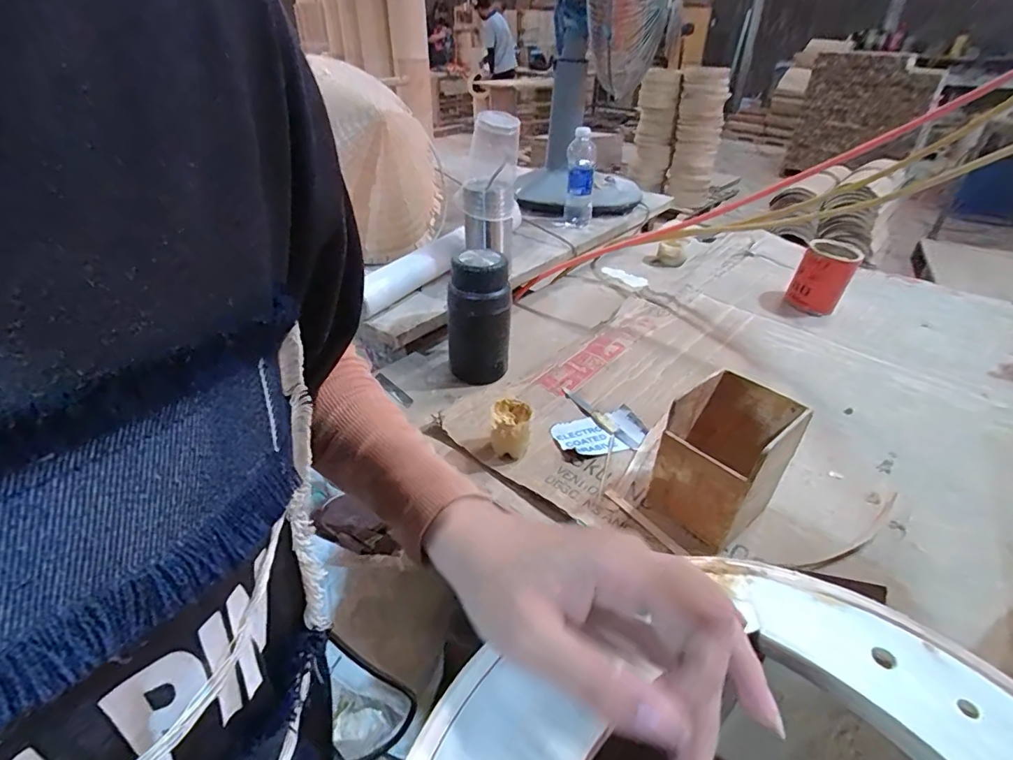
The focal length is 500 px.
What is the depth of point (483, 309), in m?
0.72
